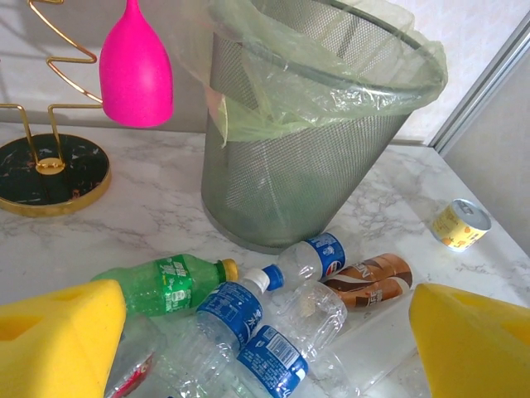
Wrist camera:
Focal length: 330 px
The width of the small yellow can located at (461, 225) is 9 cm.
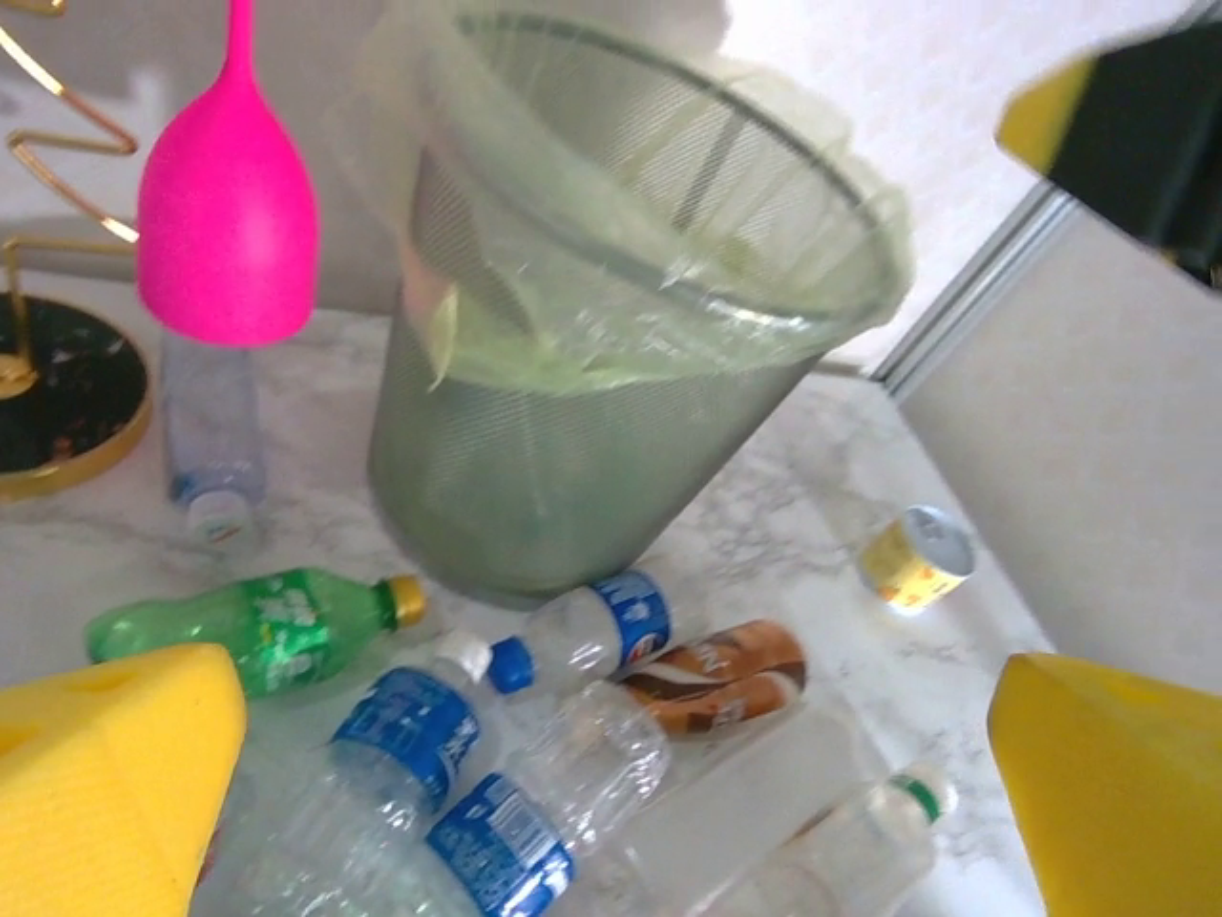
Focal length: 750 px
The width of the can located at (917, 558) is 9 cm.
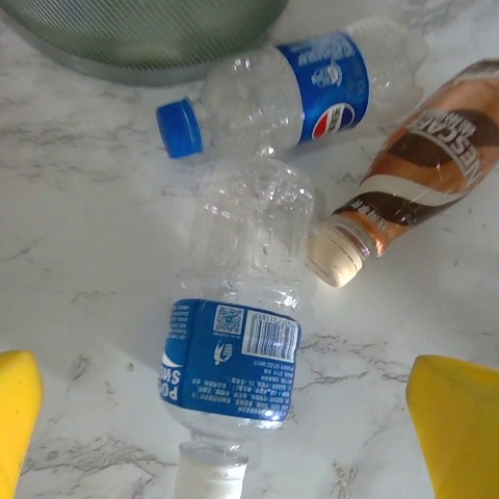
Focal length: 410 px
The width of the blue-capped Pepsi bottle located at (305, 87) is 5 cm.
